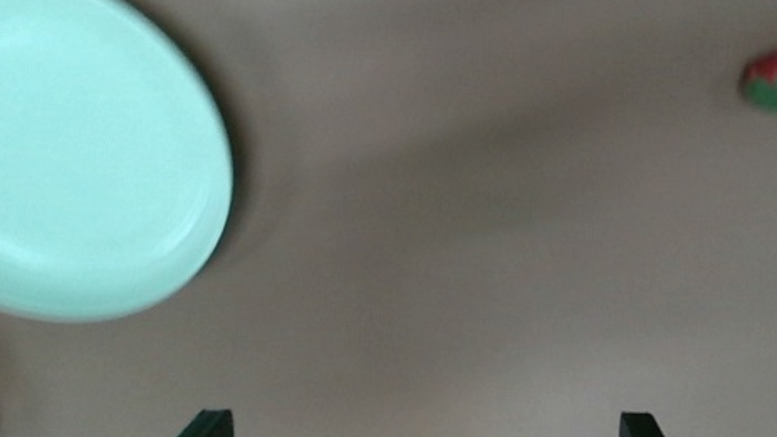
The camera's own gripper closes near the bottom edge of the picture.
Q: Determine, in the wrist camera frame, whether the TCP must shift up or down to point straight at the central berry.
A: Shift up, then it points at the central berry.
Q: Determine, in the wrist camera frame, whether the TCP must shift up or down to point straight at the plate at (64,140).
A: Shift up, then it points at the plate.
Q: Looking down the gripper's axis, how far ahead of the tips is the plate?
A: Around 19.2 cm forward.
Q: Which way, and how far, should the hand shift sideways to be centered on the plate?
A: Roughly 21.0 cm to the left.
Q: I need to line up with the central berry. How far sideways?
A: 17.0 cm to the right, roughly.
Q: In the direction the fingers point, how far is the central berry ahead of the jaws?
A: Approx. 18.4 cm.
